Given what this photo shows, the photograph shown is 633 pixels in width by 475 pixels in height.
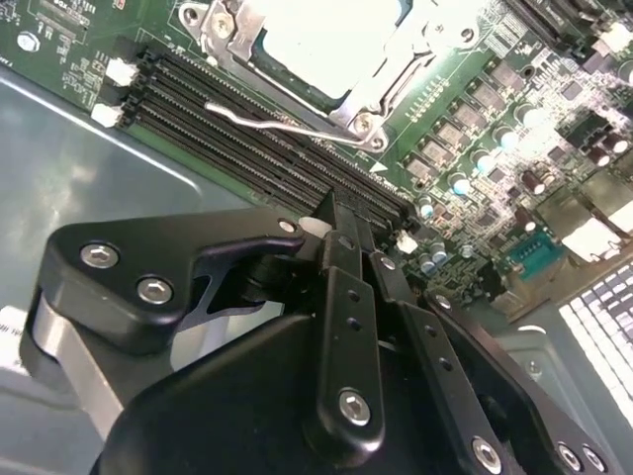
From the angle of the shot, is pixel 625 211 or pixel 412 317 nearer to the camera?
pixel 412 317

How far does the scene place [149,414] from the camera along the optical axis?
0.180ft

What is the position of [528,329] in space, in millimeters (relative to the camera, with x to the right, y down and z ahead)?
(111, 49, 203)

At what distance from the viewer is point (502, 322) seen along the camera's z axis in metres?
0.217

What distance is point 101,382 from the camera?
0.064 m

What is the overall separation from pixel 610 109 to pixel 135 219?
19.9cm

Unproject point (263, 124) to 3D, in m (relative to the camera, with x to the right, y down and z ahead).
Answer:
(-0.023, -0.050, 0.178)

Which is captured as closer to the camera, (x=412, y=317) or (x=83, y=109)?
(x=412, y=317)

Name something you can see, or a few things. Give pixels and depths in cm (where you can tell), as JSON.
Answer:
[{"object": "thin wire lever", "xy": [281, 126]}, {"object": "cpu", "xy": [322, 36], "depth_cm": 15.1}, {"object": "silvery retention bracket", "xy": [392, 74], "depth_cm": 16.2}]

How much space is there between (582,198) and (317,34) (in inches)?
5.81

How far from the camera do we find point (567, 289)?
195mm

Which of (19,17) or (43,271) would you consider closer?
(43,271)

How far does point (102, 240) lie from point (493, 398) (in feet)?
0.317

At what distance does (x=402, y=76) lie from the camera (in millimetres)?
162

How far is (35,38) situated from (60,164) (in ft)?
0.174

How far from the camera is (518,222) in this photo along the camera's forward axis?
0.210 meters

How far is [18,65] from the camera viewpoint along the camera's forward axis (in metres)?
0.168

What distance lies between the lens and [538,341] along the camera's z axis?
0.187 meters
